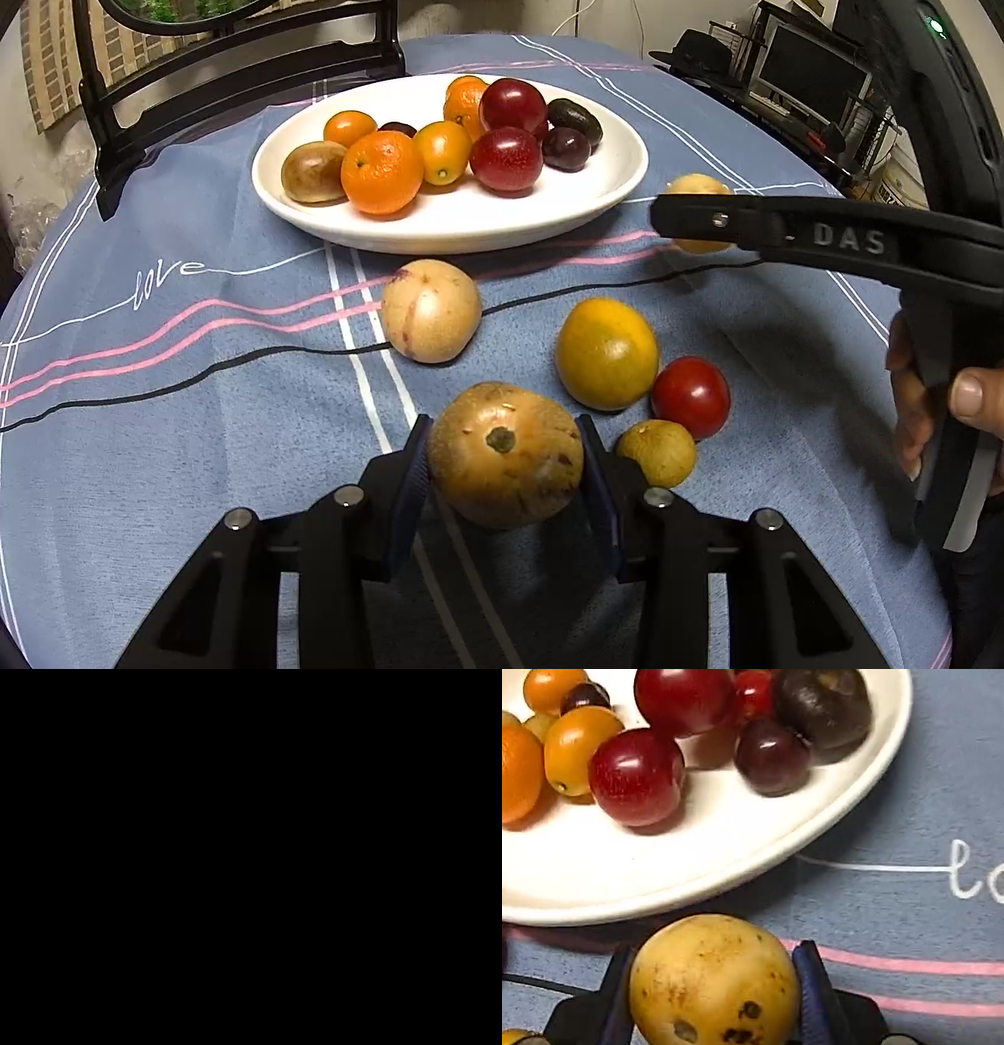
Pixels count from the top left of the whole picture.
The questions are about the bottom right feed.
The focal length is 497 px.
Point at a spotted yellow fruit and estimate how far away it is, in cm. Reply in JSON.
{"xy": [715, 994], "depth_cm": 9.6}
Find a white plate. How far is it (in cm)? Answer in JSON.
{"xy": [565, 881], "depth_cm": 19.7}
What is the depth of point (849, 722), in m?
0.189
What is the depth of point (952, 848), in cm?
17.0
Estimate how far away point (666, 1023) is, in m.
0.101
